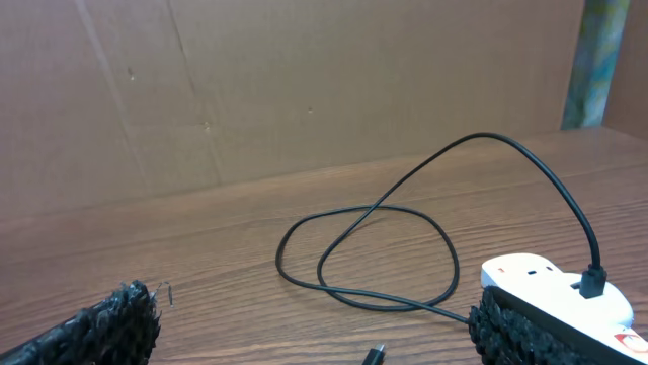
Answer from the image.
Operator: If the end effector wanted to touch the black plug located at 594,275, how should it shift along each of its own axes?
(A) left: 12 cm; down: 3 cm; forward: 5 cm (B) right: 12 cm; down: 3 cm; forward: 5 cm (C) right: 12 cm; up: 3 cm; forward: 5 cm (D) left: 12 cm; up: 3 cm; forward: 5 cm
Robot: B
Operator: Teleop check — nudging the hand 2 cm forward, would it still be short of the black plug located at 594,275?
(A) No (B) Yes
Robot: B
